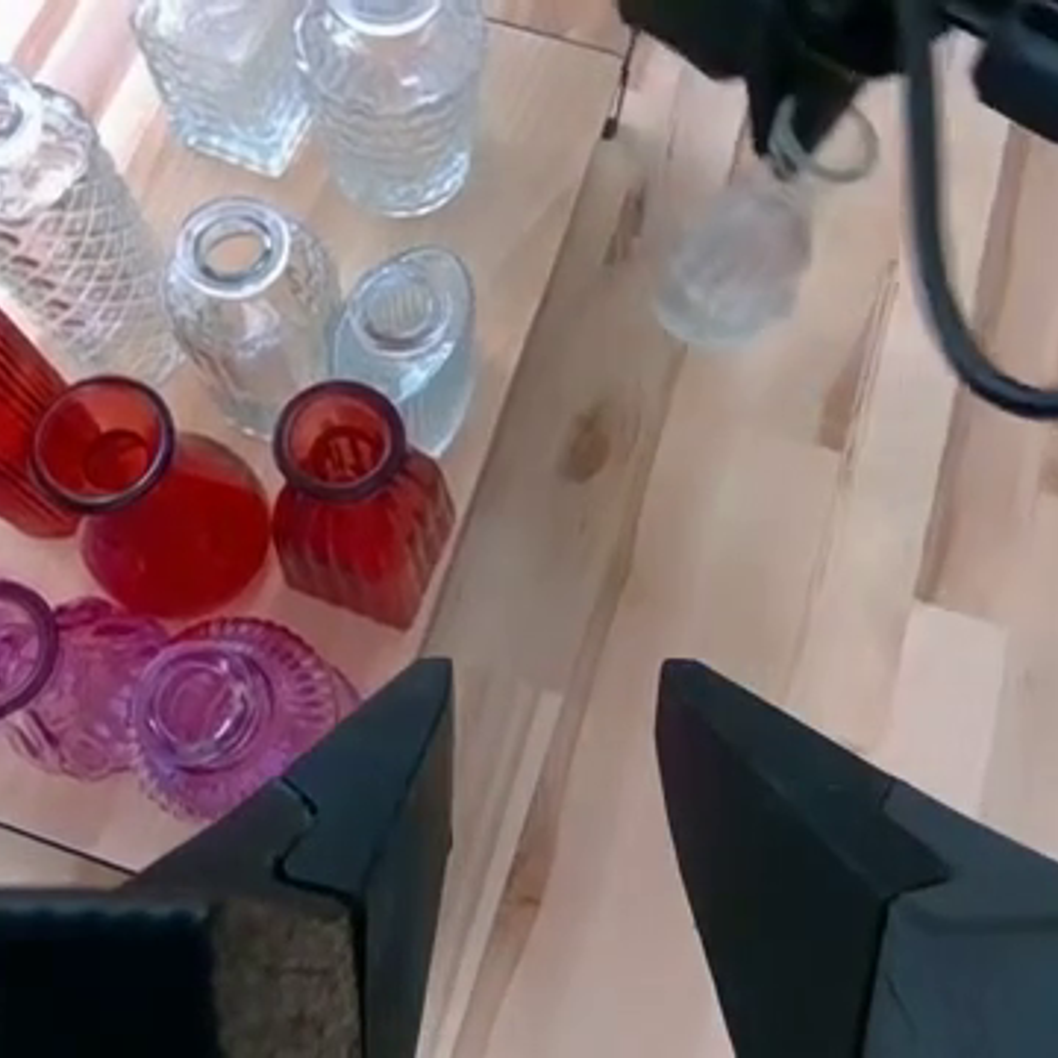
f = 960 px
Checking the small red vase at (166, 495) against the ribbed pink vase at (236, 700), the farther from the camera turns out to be the small red vase.
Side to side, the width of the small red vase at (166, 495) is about 0.06 meters.
